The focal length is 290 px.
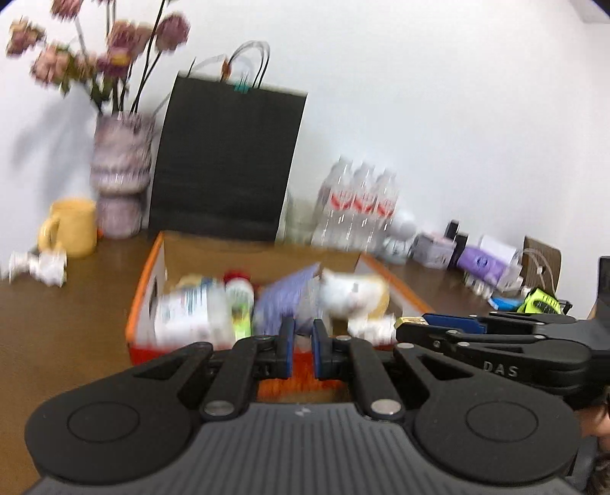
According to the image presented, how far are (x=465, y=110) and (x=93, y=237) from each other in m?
0.999

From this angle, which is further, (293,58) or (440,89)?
(440,89)

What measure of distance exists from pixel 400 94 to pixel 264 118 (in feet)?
1.286

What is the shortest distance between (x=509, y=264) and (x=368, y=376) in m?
0.758

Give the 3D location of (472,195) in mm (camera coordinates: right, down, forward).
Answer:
(559, -195, 815)

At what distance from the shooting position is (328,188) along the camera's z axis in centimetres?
64.7

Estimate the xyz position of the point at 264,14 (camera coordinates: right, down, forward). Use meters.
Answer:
(-0.089, -0.542, 0.467)

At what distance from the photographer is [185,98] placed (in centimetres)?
42.6

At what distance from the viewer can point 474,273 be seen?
2.157ft

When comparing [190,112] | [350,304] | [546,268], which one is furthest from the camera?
[546,268]

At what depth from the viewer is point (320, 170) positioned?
66.2 cm

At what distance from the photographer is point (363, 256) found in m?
0.484

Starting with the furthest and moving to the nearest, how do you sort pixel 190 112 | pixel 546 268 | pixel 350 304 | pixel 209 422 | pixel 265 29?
pixel 546 268
pixel 265 29
pixel 190 112
pixel 350 304
pixel 209 422

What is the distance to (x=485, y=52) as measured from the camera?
61.3cm

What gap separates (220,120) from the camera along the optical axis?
461 mm

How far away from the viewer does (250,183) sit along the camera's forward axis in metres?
0.515

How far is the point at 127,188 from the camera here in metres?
0.448

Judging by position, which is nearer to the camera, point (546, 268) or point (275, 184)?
point (275, 184)

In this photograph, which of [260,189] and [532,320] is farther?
[260,189]

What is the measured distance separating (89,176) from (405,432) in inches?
28.50

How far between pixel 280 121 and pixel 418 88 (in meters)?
0.431

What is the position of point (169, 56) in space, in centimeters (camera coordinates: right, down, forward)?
(-29.4, -43.0, 45.5)

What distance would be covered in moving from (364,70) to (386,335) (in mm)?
602
